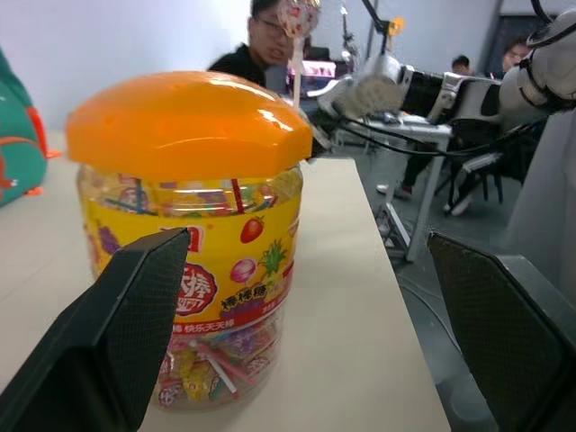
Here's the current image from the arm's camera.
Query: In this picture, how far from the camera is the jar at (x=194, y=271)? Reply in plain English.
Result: Estimated at 16.3 cm.
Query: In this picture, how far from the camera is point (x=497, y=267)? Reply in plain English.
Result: Estimated at 7.1 cm.
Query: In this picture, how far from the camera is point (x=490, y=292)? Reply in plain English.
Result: Estimated at 7.2 cm.
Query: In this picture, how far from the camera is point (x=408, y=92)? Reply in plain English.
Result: Estimated at 40.0 cm.
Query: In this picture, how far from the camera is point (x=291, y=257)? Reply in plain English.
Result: Estimated at 20.4 cm.
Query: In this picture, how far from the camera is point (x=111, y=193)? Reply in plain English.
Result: Estimated at 15.4 cm.
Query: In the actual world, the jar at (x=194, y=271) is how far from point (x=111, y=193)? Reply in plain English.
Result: I get 5.1 cm.
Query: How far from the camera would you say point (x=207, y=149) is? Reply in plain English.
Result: Point (x=207, y=149) sits about 14.2 cm away.
